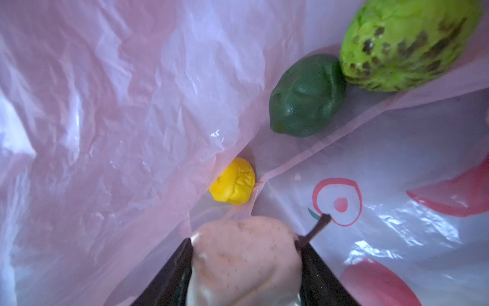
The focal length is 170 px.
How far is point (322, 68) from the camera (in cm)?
14.8
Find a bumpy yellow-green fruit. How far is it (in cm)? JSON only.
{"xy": [408, 45], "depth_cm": 9.8}
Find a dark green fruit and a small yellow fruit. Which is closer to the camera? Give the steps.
Dark green fruit: at (308, 96), depth ≈ 15.2 cm
Small yellow fruit: at (232, 181), depth ≈ 22.1 cm
Comparison: 15.2 < 22.1
Closer to the camera: dark green fruit
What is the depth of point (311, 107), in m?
0.154
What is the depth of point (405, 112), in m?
0.150
